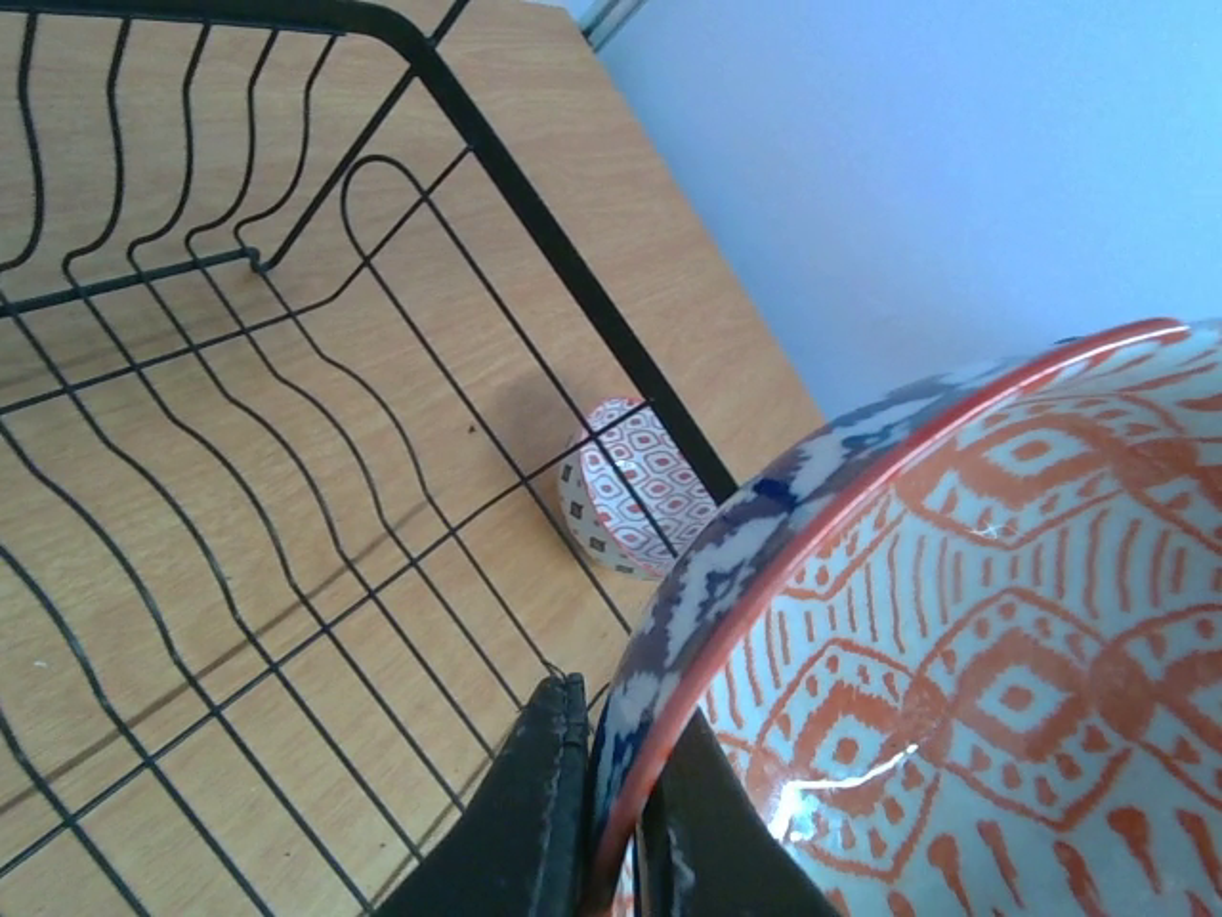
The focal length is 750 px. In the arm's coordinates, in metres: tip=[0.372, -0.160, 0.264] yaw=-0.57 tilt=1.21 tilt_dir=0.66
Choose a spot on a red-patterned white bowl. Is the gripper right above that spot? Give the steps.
Red-patterned white bowl: pixel (957, 673)
Going straight down, the gripper lands at: (114, 876)
Error right in the picture ~ 0.057 m
Error up in the picture ~ 0.015 m
Picture right, in the arm's axes = (cos(yaw), sin(yaw)) = (cos(-0.57), sin(-0.57)) = (0.842, -0.540)
Picture up, in the arm's axes = (-sin(yaw), cos(yaw)) = (0.540, 0.842)
Move = error right * picture right + error up * picture up = 0.057 * (0.842, -0.540) + 0.015 * (0.540, 0.842) = (0.056, -0.018) m
New position = tip + move = (0.372, -0.160) + (0.056, -0.018) = (0.428, -0.178) m
Distance to move = sqrt(0.056**2 + (-0.018)**2) = 0.059 m
Lined up (within 0.02 m)? 0.059 >= 0.02, so no
